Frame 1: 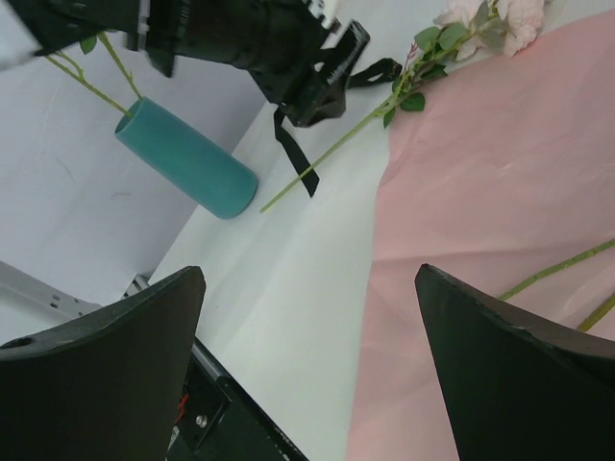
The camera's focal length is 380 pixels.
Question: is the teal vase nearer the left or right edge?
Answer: left

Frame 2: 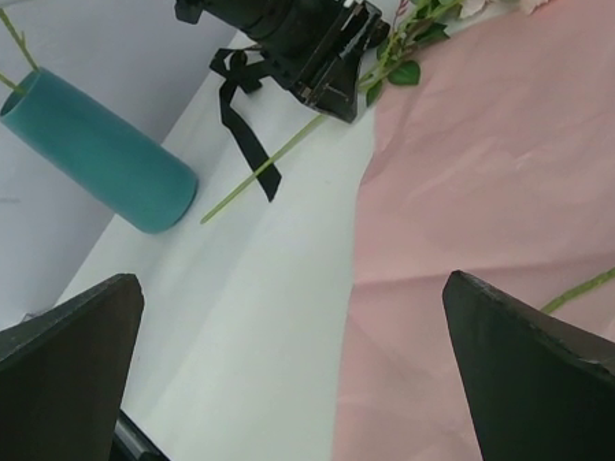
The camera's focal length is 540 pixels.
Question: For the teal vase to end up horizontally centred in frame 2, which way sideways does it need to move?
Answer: right

